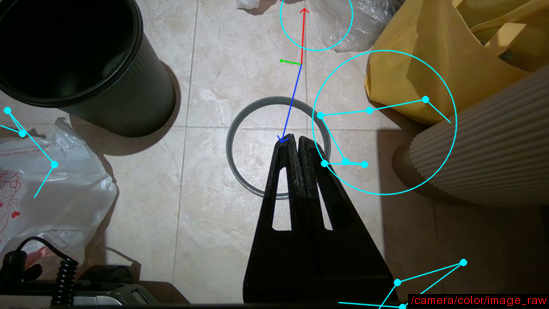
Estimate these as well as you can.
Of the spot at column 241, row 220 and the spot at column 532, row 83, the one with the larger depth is the spot at column 241, row 220.
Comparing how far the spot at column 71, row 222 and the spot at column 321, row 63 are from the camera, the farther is the spot at column 321, row 63.
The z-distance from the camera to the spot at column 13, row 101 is 693 millimeters.
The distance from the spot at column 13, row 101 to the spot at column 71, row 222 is 391 millimeters.
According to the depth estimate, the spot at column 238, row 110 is 693 millimeters from the camera.
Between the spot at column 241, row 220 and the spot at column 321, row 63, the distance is 448 millimeters.
